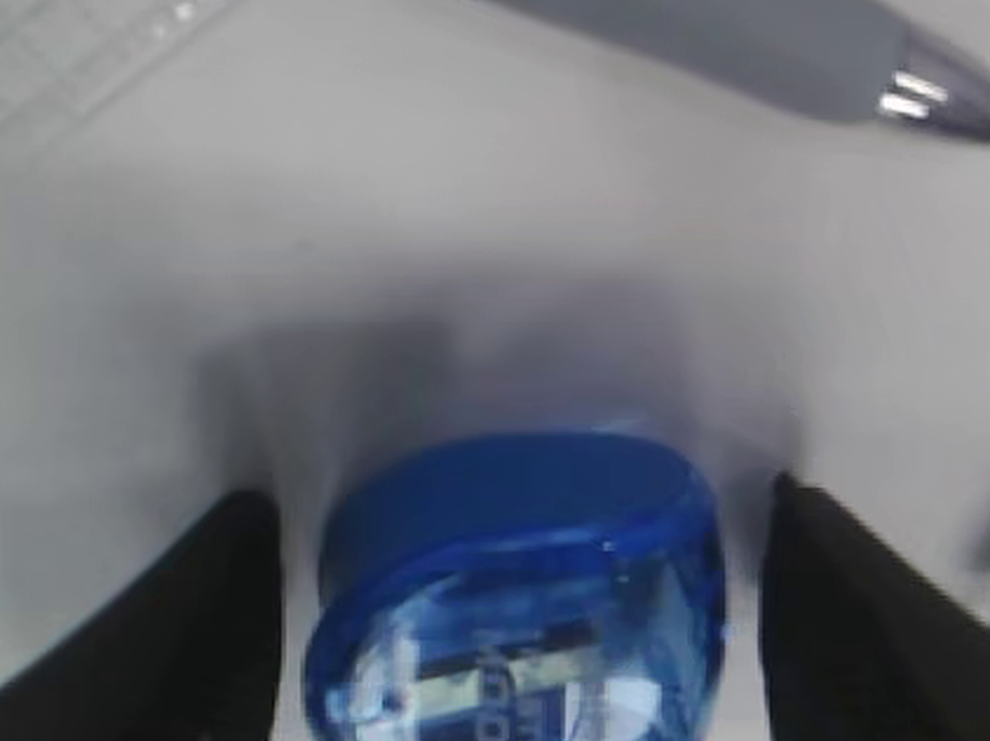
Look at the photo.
The picture puts the blue pencil sharpener at (514, 657) at a depth of ten centimetres.
